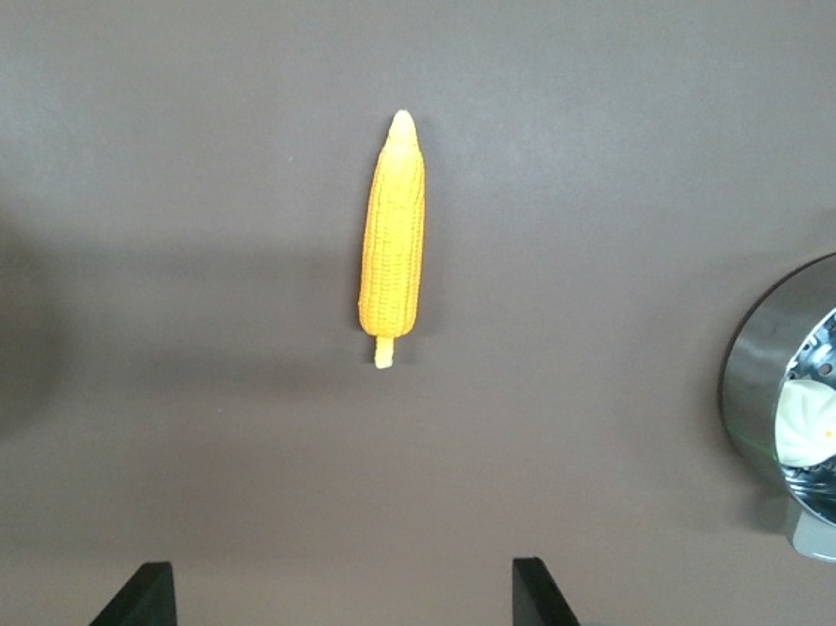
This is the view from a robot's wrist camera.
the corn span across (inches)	2.0
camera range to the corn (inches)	17.8
